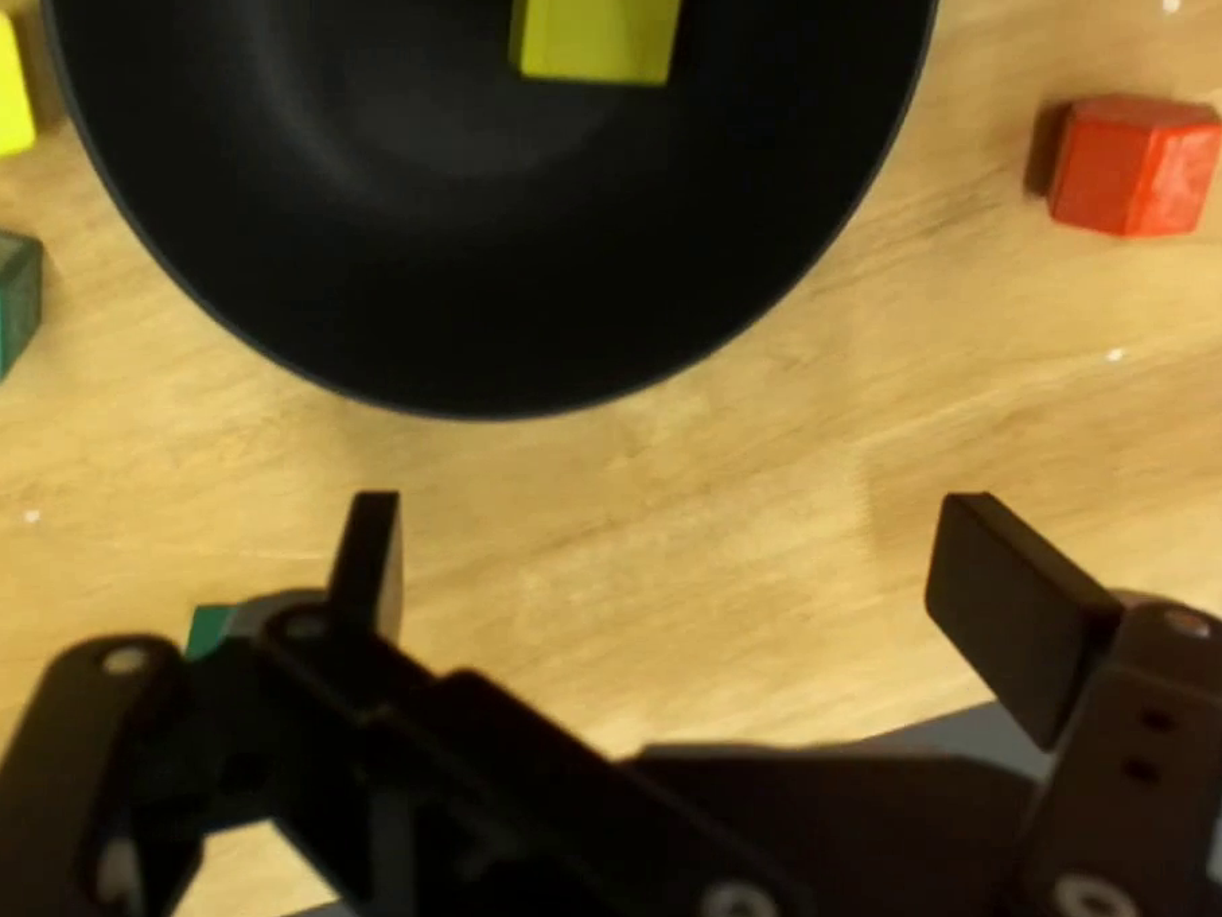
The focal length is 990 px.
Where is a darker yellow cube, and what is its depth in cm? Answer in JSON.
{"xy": [607, 18], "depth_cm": 22.4}
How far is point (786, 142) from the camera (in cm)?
22.6
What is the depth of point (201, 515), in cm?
31.2
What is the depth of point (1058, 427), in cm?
33.2
